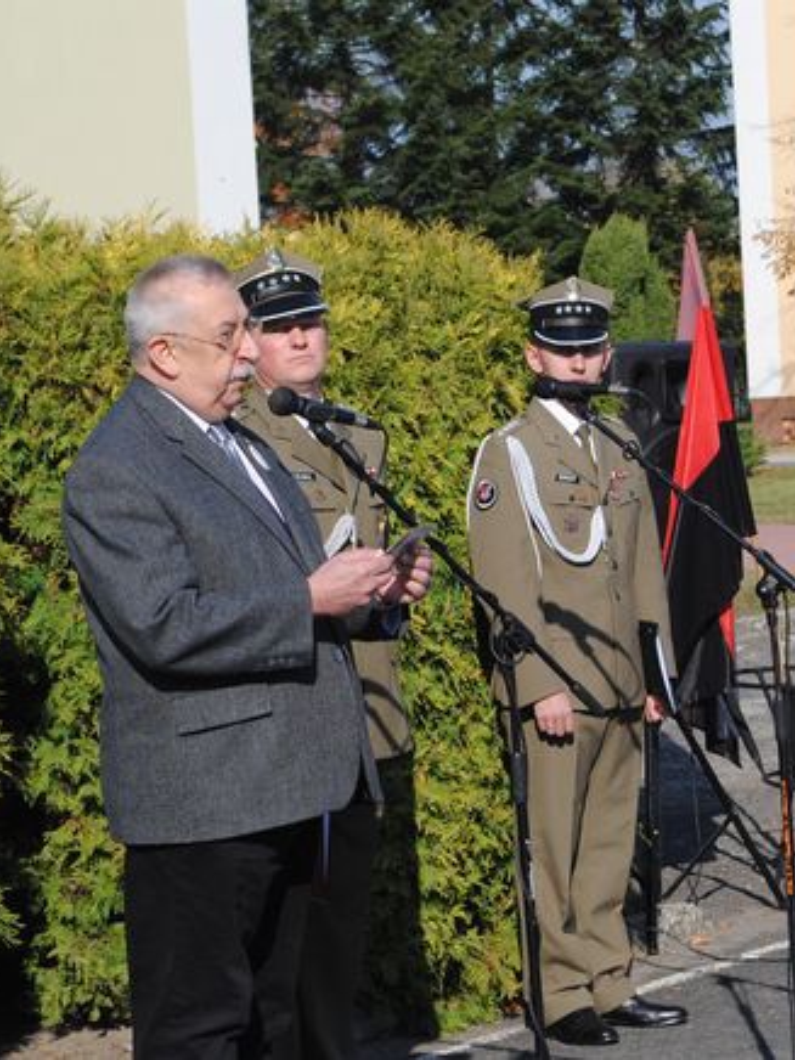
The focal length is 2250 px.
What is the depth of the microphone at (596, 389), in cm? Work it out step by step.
Edges: (532, 386), (646, 396)
Real span across the line of sight ~ 29.0 cm
Span in the image = sqrt((646 - 532)**2 + (396 - 386)**2) = 114 px
Distance = focal length * real span / span in the image = 2250 * 29.0 / 114 = 572.4 cm
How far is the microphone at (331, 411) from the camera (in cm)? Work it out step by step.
Edges: (267, 399), (380, 424)
Real span across the line of sight ~ 22.2 cm
Span in the image = sqrt((380 - 267)**2 + (424 - 399)**2) = 116 px
Distance = focal length * real span / span in the image = 2250 * 22.2 / 116 = 430.6 cm
